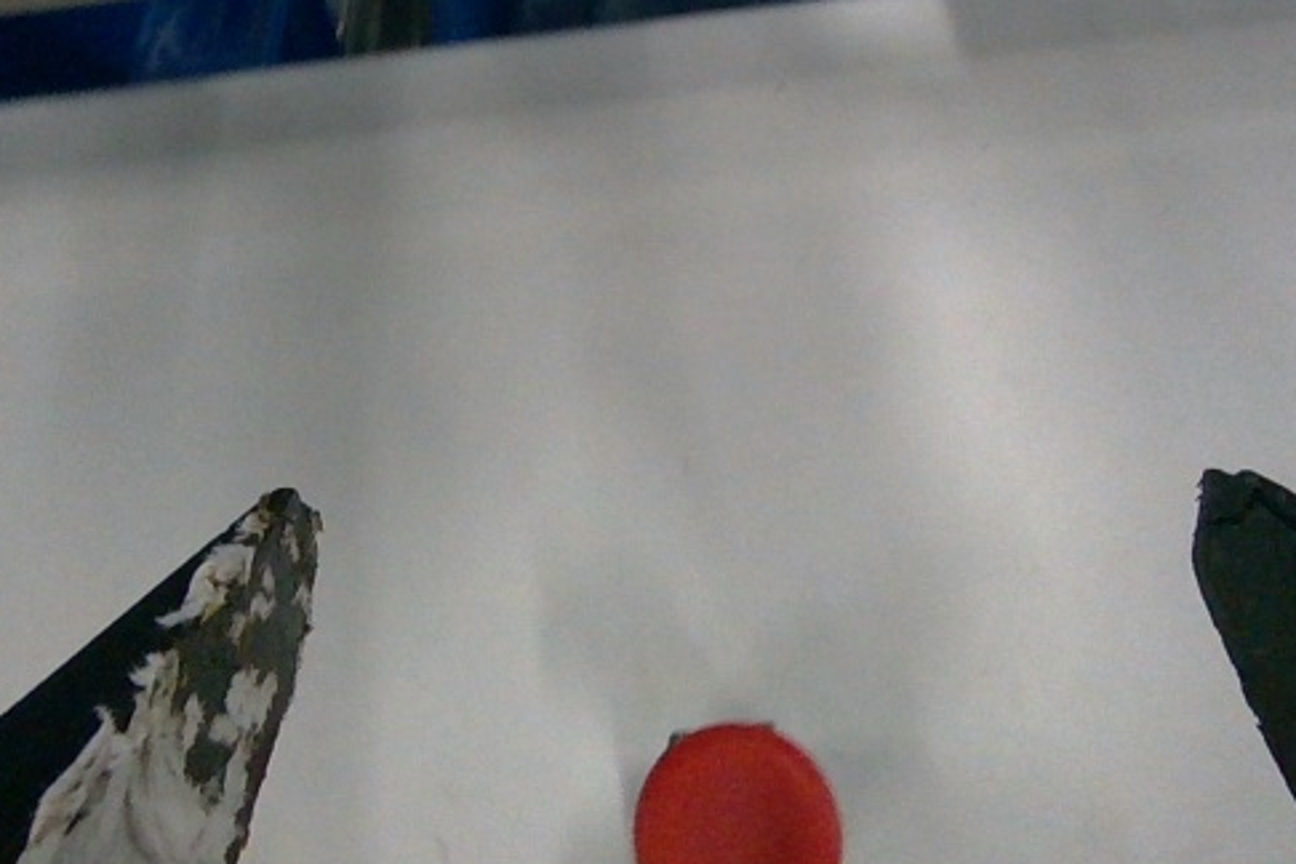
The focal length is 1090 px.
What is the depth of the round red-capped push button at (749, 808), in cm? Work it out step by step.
Real size ≈ 3.6 cm
Endpoints: (636, 808), (838, 808)
Size in the image = 838 - 636 = 202 px
Depth = focal length × real size / size in the image = 1090 × 3.6 / 202 = 19.4 cm
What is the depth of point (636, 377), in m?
0.32
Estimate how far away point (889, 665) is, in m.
0.27
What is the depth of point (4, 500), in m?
0.31
